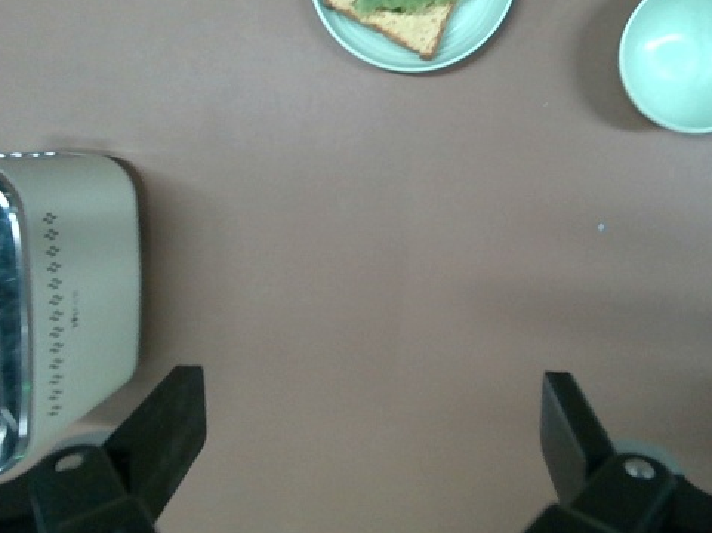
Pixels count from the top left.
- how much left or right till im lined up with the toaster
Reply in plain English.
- Close to 10.9 inches to the left.
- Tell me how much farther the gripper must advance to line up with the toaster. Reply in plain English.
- The toaster is 10.8 inches ahead.
